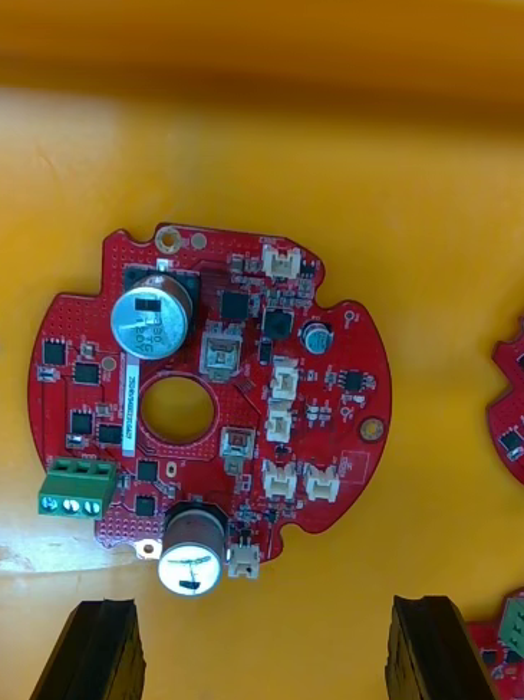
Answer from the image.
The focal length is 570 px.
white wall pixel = Can't see any white wall
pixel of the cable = Not in this picture
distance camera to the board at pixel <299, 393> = 14 cm
